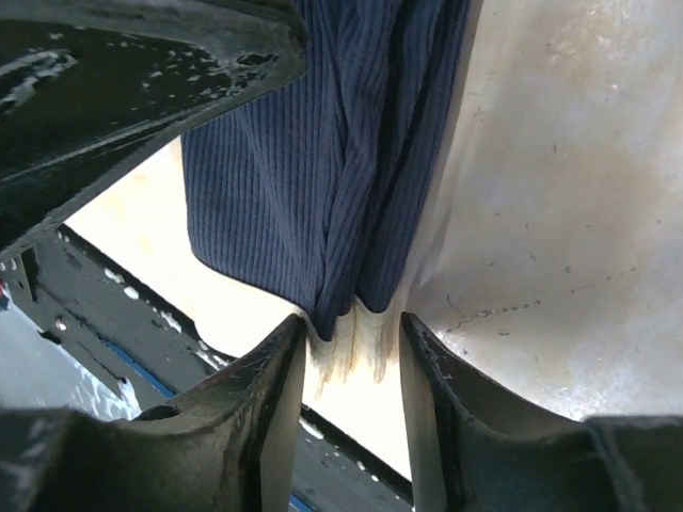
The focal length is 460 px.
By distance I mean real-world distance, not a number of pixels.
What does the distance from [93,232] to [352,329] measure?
173mm

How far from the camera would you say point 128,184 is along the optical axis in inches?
8.45

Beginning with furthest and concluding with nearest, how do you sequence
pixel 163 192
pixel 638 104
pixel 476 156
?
pixel 163 192 > pixel 476 156 > pixel 638 104

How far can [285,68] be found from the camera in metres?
0.084

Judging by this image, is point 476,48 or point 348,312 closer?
point 476,48

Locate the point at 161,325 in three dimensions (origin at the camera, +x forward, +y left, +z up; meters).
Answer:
(0.253, 0.097, -0.038)

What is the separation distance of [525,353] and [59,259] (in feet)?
0.928

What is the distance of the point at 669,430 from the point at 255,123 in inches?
4.48

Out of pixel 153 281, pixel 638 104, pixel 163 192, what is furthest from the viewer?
pixel 153 281

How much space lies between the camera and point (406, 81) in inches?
4.32

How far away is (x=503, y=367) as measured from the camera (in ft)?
0.450

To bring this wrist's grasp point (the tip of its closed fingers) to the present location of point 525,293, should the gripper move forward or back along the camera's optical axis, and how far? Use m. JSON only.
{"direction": "back", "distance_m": 0.026}

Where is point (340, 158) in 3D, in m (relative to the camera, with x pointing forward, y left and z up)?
(0.119, 0.000, 0.025)

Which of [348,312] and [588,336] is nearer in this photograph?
[588,336]

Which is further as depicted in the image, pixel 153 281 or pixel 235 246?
pixel 153 281

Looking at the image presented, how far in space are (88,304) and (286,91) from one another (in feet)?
0.792

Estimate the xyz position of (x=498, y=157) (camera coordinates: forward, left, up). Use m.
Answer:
(0.112, -0.039, 0.024)

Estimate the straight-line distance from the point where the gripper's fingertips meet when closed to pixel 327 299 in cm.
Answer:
1.5

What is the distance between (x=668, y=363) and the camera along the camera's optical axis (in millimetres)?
108

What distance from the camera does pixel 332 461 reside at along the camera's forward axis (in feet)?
0.700

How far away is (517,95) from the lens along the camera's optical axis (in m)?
0.103

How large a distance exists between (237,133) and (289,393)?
0.073 meters

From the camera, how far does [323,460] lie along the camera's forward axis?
217mm

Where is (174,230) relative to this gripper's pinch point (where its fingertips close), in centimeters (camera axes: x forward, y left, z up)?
(6.1, 7.8, 3.3)

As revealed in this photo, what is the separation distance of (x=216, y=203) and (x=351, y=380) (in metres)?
0.087

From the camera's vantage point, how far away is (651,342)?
0.356 ft

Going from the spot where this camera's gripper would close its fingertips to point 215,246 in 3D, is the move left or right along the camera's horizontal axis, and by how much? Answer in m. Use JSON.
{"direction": "left", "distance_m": 0.044}
